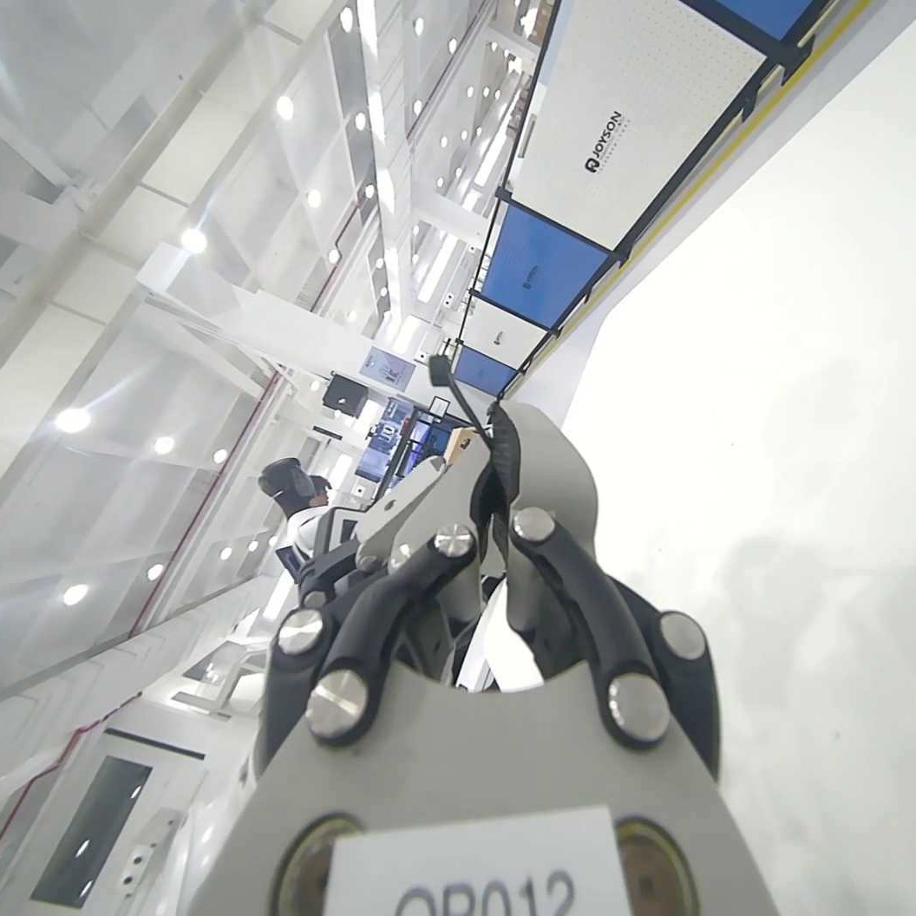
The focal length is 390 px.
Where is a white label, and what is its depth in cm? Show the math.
Pixel: (554, 863)
Opposite edges: (332, 861), (618, 861)
Span in pixels = 618 - 332 = 286 px
Real span ~ 3.5 cm
Depth = focal length * real span / span in pixels = 390 * 3.5 / 286 = 4.8 cm
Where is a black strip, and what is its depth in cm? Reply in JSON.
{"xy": [127, 736], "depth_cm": 440.8}
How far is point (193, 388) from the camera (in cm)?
440.7
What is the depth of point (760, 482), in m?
0.228
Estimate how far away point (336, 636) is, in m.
0.074
